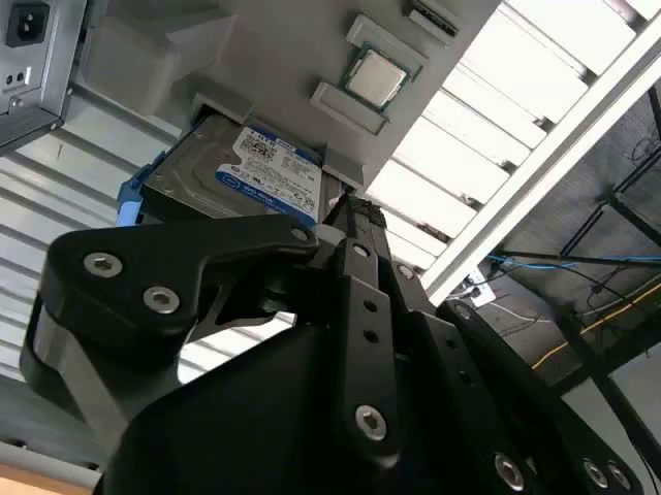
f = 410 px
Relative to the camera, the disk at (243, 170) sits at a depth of 22.4 centimetres.
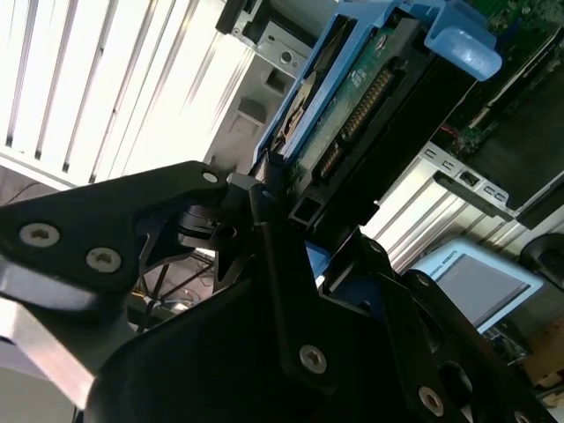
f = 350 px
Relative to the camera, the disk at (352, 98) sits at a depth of 11.3 centimetres.
